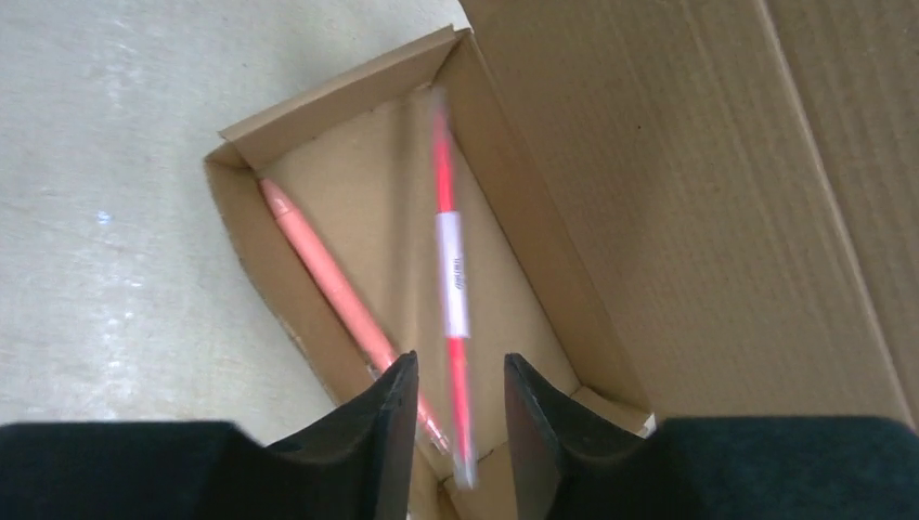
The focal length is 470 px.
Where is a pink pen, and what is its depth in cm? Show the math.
Pixel: (448, 216)
Edges: (438, 89), (468, 487)
Span in pixels = sqrt((468 - 438)^2 + (487 - 89)^2) = 399 px
Physical span ≈ 19.1 cm
Depth = focal length * physical span / span in pixels = 470 * 19.1 / 399 = 22.5 cm
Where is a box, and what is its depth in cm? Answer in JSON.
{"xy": [687, 132], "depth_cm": 12.7}
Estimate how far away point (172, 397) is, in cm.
19.5
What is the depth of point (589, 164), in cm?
16.1
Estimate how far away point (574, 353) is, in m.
0.236
